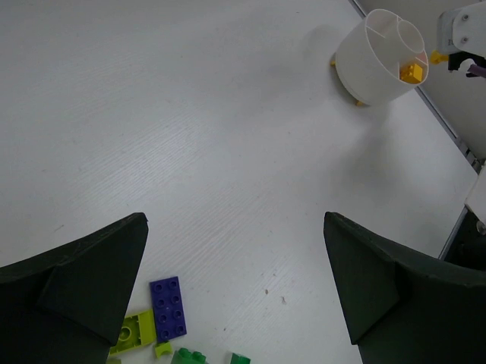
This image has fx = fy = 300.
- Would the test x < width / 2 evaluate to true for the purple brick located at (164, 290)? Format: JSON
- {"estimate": "yes"}
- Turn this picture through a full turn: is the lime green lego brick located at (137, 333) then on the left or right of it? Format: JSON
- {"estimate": "left"}
